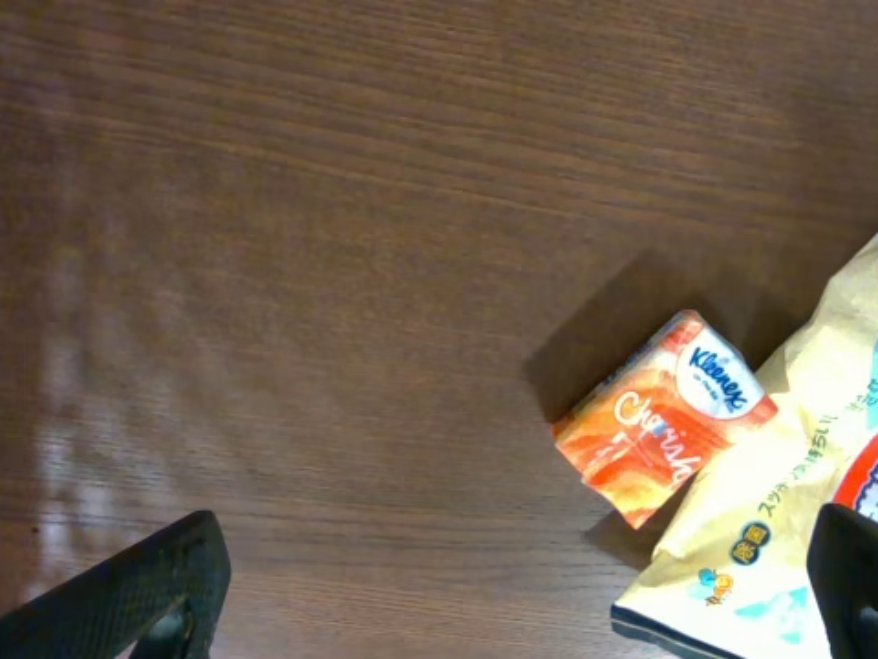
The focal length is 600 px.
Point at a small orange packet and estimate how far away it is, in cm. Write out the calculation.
Pixel: (657, 420)
Endpoints: (589, 485), (737, 354)
Apparent size = √((737 − 589)² + (485 − 354)²) = 198 px
True size ≈ 7.6 cm
Distance = focal length × true size ÷ apparent size = 600 × 7.6 ÷ 198 = 23.0 cm
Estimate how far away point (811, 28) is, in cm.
23.0
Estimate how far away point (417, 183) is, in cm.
23.5
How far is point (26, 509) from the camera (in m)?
0.254
